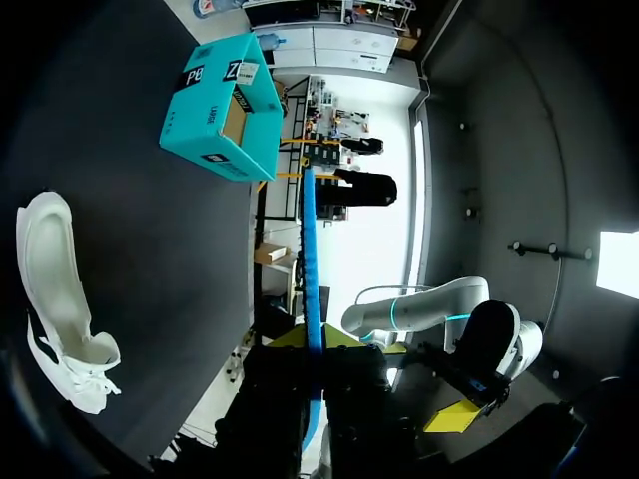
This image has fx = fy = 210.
Prompt: Let me know the depth of pixel [275, 256]. [m] Round it.
Response: 2.8 m

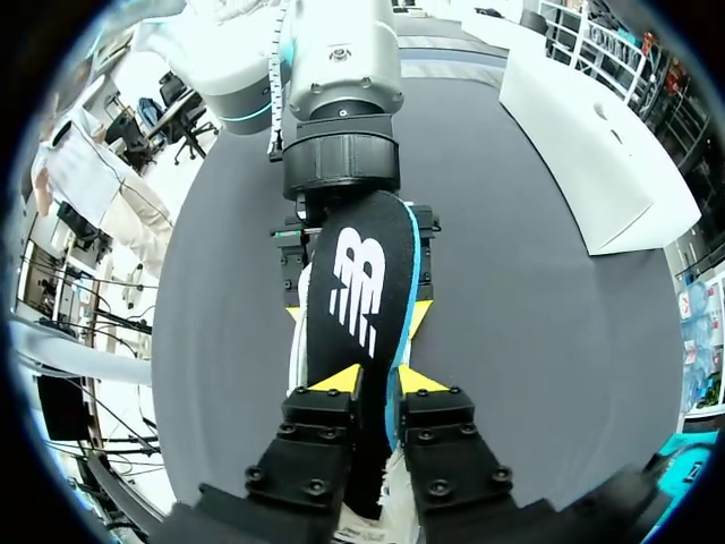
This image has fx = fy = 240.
Prompt: Let me know the depth of pixel [185, 260]. [m] Round it.
Response: 0.3 m

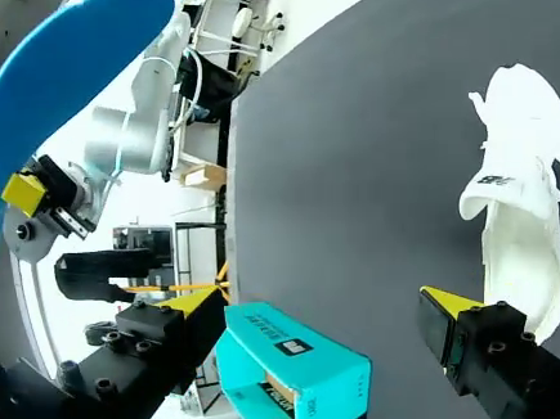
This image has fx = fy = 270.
Prompt: Let me know the depth of pixel [149, 179]. [m] Round it.
Response: 2.8 m

